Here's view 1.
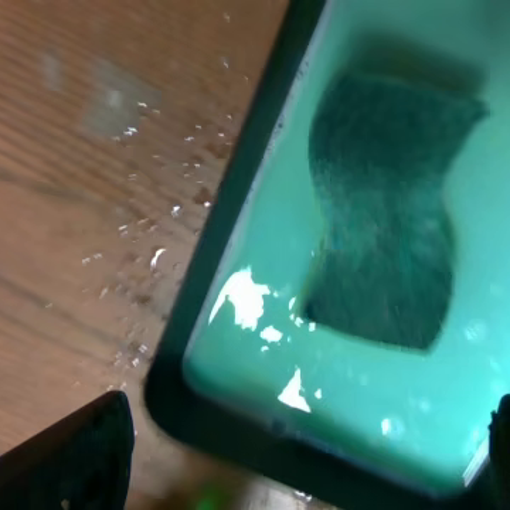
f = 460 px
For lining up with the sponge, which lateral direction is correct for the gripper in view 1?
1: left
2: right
2
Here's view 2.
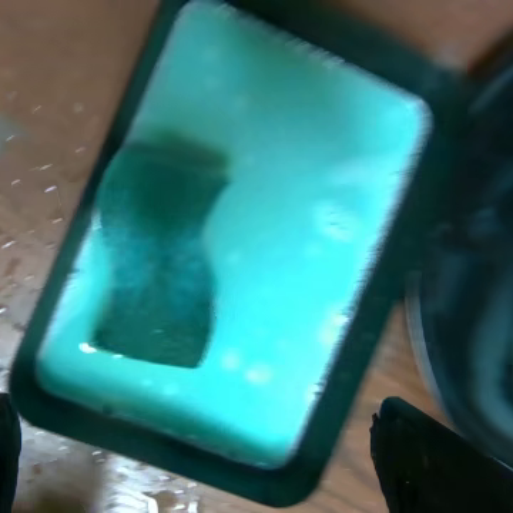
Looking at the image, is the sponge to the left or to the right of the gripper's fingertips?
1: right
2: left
2
